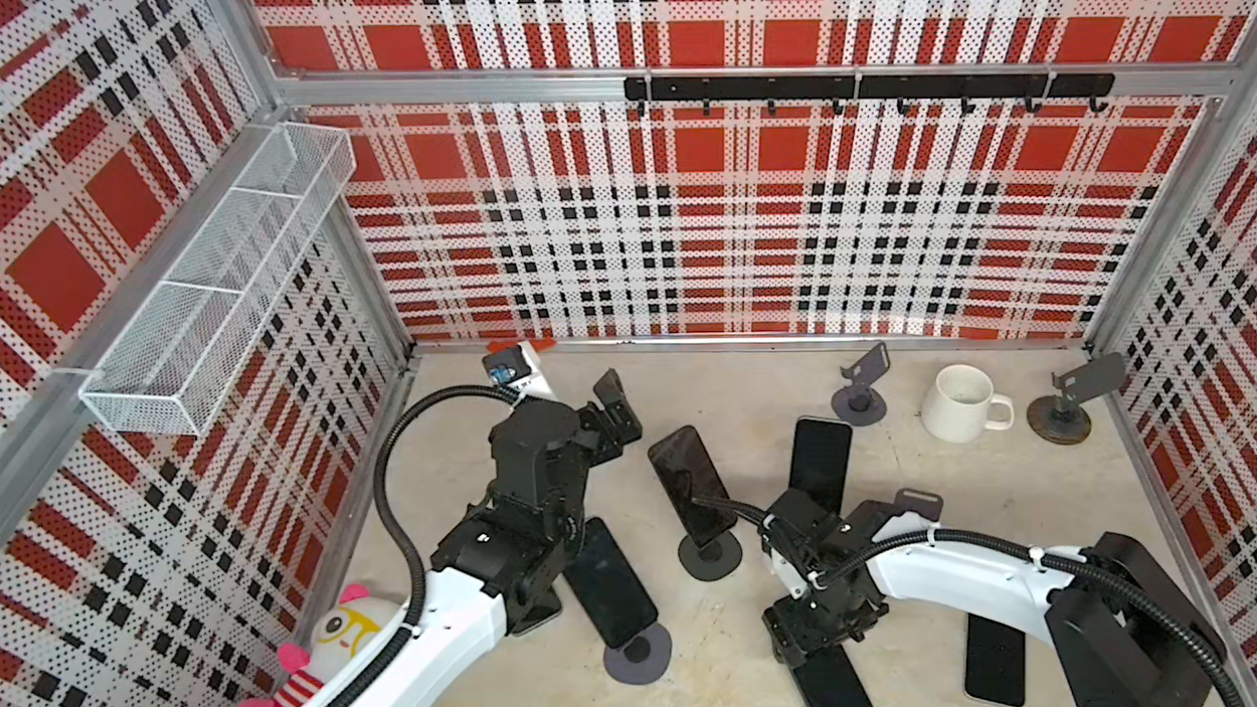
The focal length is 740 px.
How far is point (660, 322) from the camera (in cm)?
127.0
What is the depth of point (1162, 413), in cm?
111.0
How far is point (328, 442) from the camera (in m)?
1.061
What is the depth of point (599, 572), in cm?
82.5
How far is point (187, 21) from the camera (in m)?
0.788
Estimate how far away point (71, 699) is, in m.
0.640
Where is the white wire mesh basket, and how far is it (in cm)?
(168, 370), 69.4 cm
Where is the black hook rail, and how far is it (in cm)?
(1030, 87), 89.7 cm
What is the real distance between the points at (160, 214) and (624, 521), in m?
0.629
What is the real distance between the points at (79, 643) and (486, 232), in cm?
69.7
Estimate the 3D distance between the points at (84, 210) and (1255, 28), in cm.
124.3
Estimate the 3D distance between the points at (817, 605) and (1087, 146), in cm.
73.2
